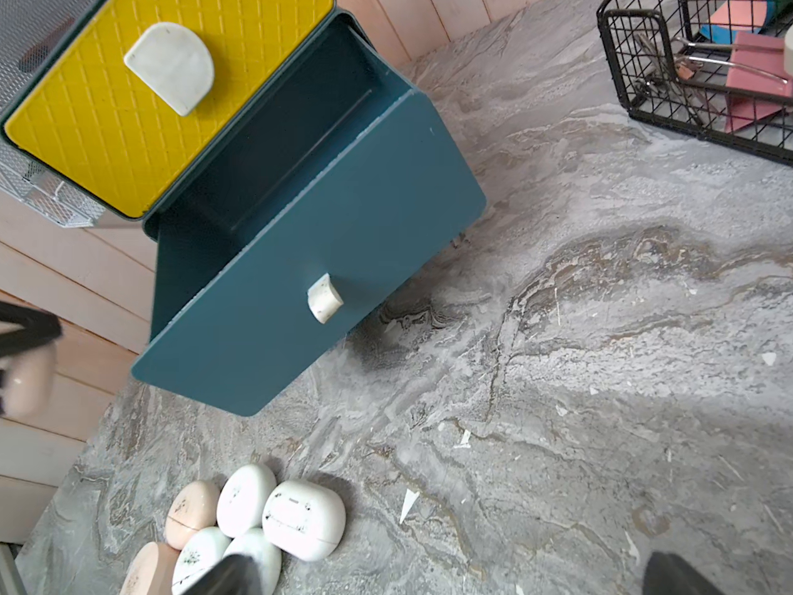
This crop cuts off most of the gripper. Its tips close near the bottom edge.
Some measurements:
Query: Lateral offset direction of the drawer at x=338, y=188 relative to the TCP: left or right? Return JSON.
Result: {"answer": "left"}
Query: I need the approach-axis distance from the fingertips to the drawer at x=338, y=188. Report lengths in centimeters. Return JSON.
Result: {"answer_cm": 13.0}
